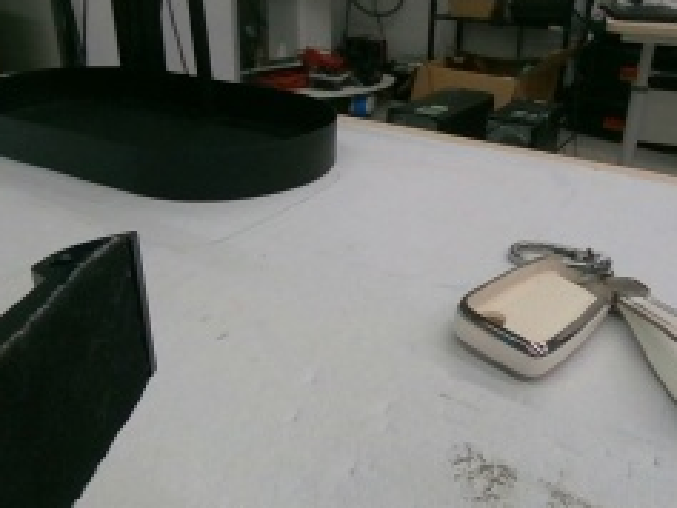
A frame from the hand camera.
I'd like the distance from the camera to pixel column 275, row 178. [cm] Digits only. 35.8
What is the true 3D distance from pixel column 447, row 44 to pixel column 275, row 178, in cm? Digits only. 329.8
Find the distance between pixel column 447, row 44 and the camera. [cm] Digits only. 338.9
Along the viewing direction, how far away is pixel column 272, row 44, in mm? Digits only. 3271
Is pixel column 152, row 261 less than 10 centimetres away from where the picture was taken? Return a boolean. false
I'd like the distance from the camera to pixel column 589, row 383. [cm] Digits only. 20.6
